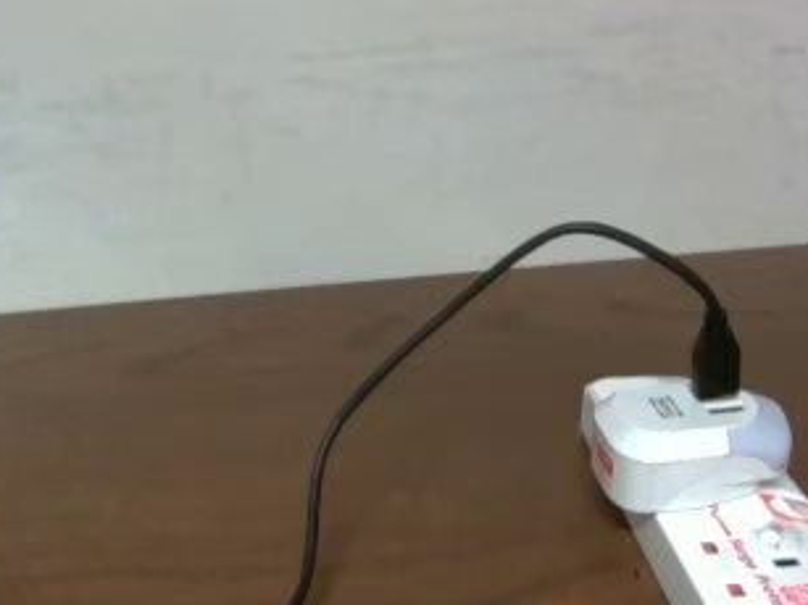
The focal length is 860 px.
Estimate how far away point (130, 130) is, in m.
0.557
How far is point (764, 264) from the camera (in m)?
0.561
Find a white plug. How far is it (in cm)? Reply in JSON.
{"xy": [688, 451], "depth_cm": 31.7}
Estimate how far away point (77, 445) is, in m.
0.465
